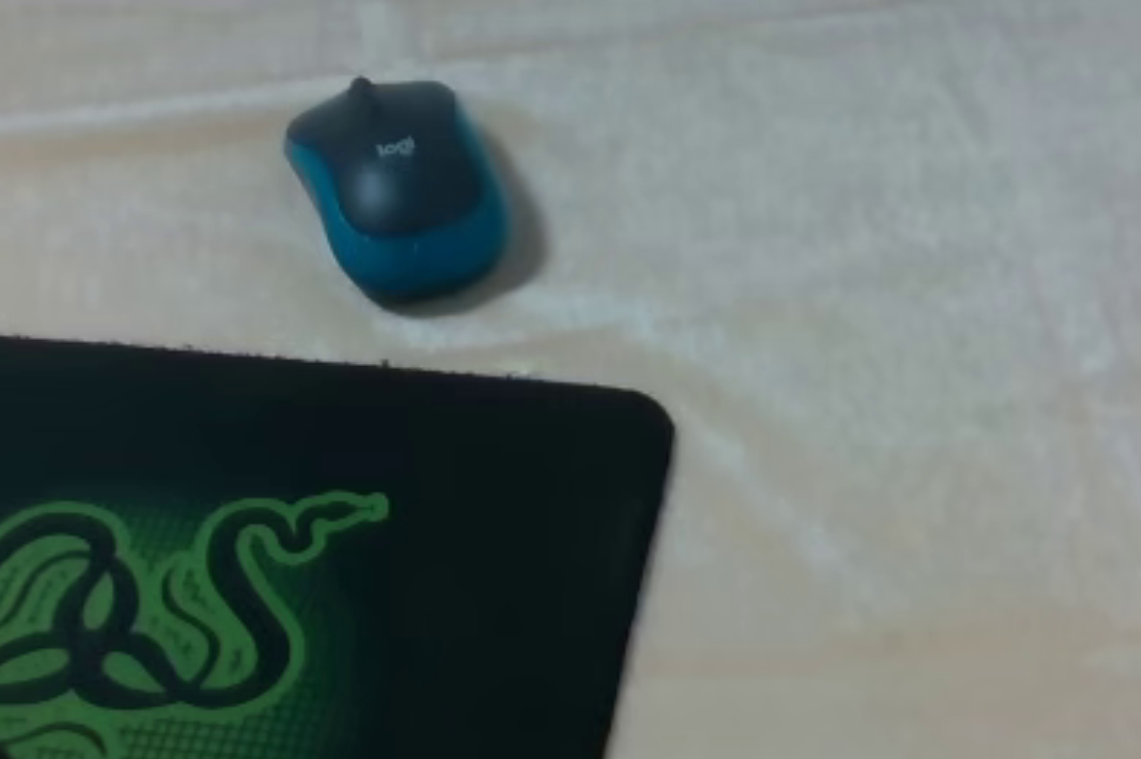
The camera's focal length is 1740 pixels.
Do you know how wide the mouse is?
A. 8.2 centimeters B. 5.5 centimeters

B. 5.5 centimeters

